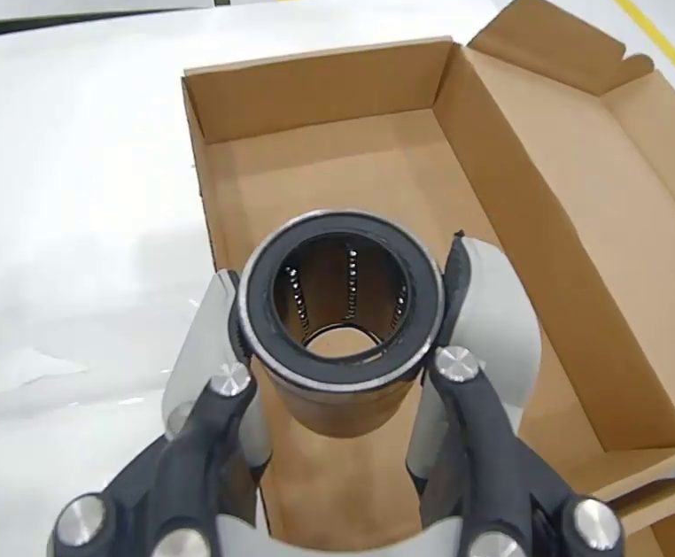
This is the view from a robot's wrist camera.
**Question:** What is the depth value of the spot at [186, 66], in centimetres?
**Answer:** 38.7

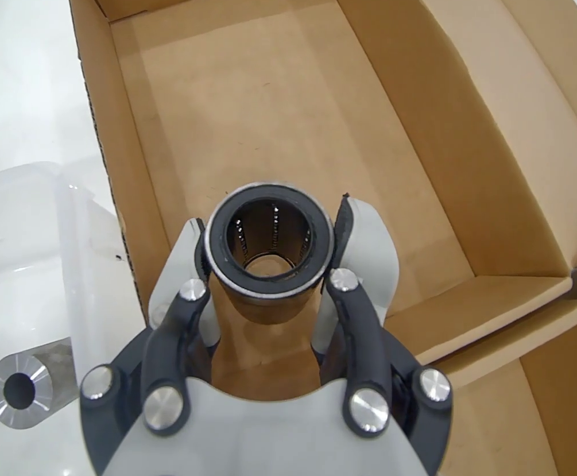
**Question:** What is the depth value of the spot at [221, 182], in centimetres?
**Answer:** 19.9

